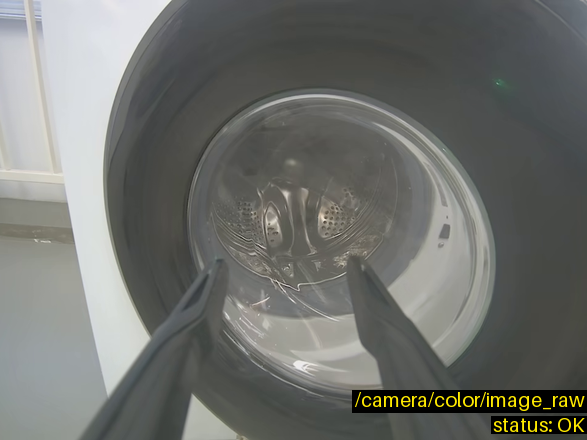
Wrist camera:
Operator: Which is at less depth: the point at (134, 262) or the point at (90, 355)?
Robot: point at (134, 262)
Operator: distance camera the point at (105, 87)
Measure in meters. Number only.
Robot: 0.298
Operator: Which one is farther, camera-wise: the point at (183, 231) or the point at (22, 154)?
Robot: point at (22, 154)
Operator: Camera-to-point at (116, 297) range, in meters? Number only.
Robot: 0.395
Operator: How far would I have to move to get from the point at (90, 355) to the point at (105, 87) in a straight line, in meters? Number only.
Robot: 0.656
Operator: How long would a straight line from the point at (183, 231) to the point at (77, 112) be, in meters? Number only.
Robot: 0.167
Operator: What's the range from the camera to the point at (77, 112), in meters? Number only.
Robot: 0.305
